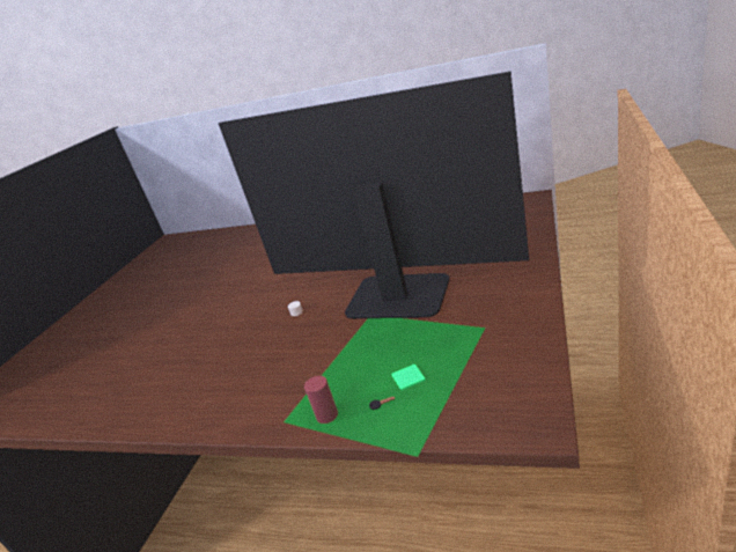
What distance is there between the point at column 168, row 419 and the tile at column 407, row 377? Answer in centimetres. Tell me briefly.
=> ~46.9 centimetres
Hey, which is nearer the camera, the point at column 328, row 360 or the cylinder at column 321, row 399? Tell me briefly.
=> The cylinder at column 321, row 399 is closer.
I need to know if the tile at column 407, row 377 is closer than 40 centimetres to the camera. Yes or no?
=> no
